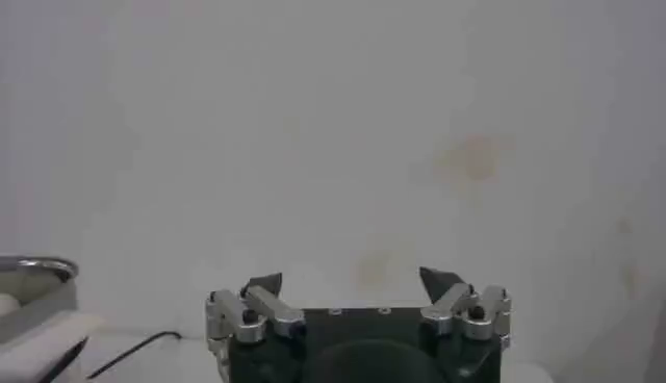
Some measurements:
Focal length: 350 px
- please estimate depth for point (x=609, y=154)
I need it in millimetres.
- Looks like 476mm.
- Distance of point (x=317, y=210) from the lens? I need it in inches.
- Its depth is about 21.7in.
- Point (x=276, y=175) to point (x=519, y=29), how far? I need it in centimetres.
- ~40.7cm
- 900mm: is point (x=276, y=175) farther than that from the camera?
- No.
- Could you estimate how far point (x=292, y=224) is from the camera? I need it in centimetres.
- It's 56.0cm away.
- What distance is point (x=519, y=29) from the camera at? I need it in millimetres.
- Somewhere near 468mm.
